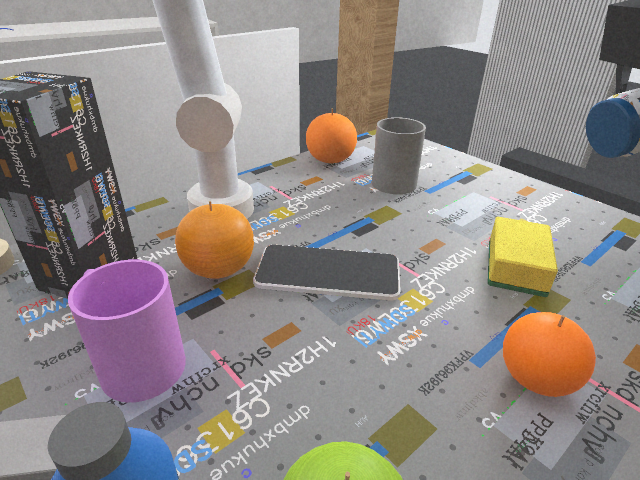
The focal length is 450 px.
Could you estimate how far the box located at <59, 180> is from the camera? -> Somewhere near 15.1in.
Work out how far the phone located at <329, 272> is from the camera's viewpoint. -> It's about 19.2in away.
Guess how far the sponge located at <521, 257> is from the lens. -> Approximately 18.4in.
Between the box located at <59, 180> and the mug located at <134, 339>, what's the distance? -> Roughly 6.4in in a straight line.
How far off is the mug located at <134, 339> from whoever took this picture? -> Maybe 12.7in.
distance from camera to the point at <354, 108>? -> Estimated at 83.8in.
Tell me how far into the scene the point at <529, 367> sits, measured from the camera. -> It's 13.6in away.
